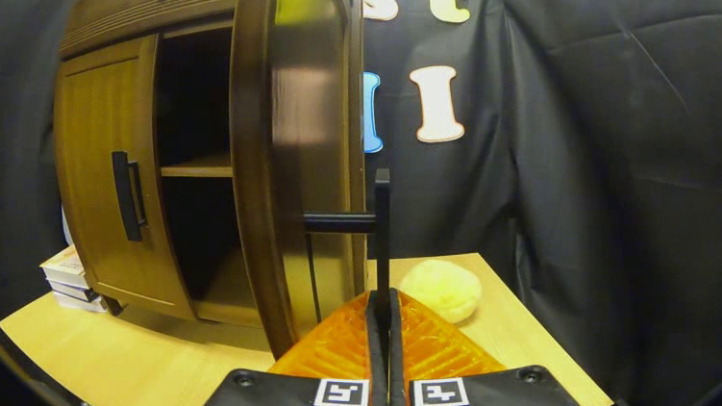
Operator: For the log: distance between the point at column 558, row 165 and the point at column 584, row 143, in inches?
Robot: Roughly 3.8 inches.
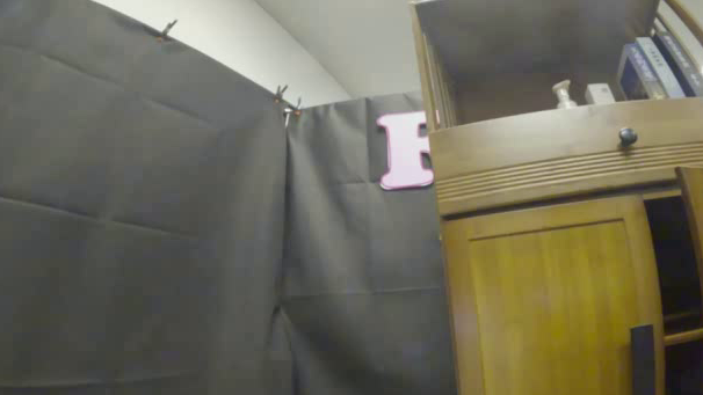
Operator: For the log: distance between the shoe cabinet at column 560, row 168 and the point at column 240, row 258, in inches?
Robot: Roughly 36.9 inches.
